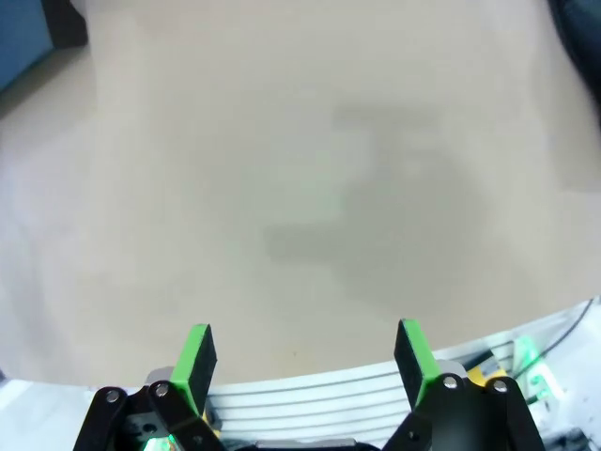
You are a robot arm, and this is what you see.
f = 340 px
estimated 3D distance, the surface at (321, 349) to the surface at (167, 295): 16.7 centimeters
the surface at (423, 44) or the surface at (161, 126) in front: The surface at (423, 44)
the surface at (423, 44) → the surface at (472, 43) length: 4.7 centimeters
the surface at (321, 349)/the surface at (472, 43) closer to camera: The surface at (472, 43)
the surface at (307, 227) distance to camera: 29.9 centimeters
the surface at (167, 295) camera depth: 33.1 centimeters
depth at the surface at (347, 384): 49.0 centimeters
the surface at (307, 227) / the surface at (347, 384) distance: 31.5 centimeters
